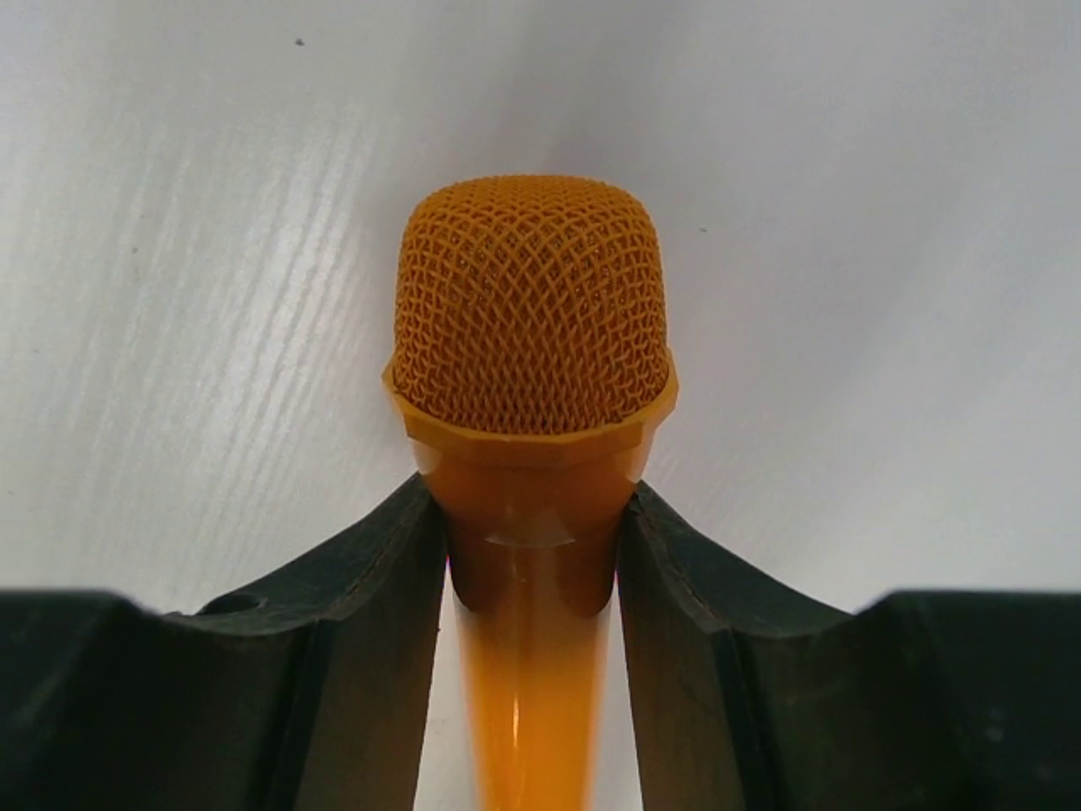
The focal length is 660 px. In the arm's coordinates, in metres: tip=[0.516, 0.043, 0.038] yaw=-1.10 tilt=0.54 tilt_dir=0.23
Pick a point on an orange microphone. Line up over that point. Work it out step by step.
Orange microphone: at (531, 375)
Where the gripper would land: (530, 484)
Gap right in the image: about -0.006 m
Gap up in the image: about 0.039 m
Image right, in the arm's axes = (cos(yaw), sin(yaw)) = (cos(-1.10), sin(-1.10)) = (0.454, -0.891)
Image up, in the arm's axes = (-sin(yaw), cos(yaw)) = (0.891, 0.454)
Move = gap right * image right + gap up * image up = -0.006 * (0.454, -0.891) + 0.039 * (0.891, 0.454) = (0.032, 0.023) m
Goal = tip + move = (0.516, 0.043) + (0.032, 0.023) = (0.548, 0.066) m
Distance to move = sqrt(0.032^2 + 0.023^2) = 0.039 m
Lined up to begin with (within 0.02 m)? 0.039 >= 0.02, so no
